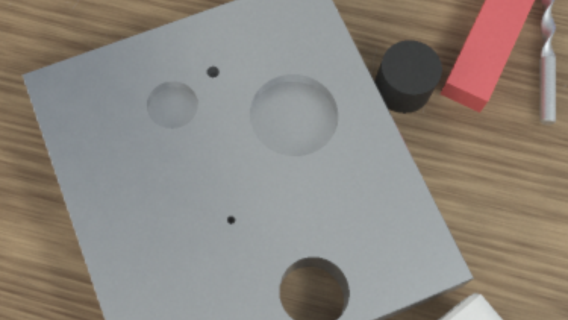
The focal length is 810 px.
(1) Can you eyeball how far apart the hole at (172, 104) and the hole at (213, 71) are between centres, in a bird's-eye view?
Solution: about 31mm
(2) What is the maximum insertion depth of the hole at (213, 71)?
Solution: about 9mm
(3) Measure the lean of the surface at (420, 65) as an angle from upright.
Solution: about 90°
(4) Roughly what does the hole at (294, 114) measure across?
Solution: about 51mm
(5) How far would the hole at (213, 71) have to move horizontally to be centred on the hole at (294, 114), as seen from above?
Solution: about 54mm
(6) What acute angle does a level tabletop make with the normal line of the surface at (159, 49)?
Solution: about 90°
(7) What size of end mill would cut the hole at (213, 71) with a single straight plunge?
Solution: about 7mm
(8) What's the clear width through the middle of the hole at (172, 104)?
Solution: about 30mm
